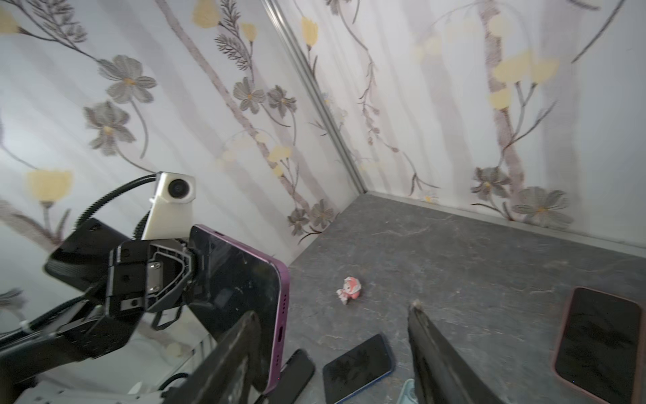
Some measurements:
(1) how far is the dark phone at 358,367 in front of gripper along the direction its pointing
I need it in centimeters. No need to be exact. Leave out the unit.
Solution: 20
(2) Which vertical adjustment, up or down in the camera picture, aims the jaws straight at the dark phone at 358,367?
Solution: down
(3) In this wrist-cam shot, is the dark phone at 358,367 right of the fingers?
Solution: yes
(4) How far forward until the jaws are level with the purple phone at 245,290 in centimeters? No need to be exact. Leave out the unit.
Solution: 5
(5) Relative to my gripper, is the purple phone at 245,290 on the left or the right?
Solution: left
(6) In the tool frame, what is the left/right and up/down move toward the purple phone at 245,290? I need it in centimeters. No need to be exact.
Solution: 5 to the left; 3 down
